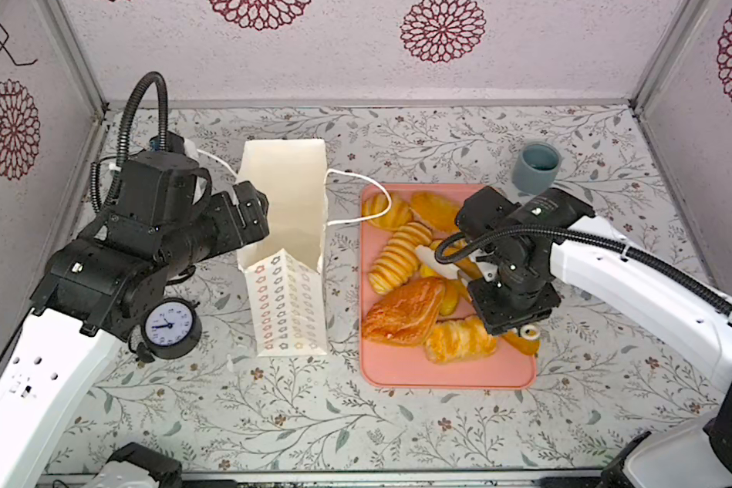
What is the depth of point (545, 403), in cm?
84.8
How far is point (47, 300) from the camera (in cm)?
45.3
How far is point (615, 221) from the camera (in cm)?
105.4
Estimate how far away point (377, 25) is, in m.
1.145
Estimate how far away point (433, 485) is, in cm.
78.6
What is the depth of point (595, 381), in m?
0.868
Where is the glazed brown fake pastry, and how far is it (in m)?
(406, 314), 0.856 m
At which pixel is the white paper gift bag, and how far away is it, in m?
(284, 264), 0.724 m
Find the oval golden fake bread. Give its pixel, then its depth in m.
(425, 203), 1.021 m
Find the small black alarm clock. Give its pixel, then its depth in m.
(170, 328), 0.893 m
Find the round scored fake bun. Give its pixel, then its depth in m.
(394, 211), 1.014 m
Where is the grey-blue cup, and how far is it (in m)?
(534, 172), 1.048 m
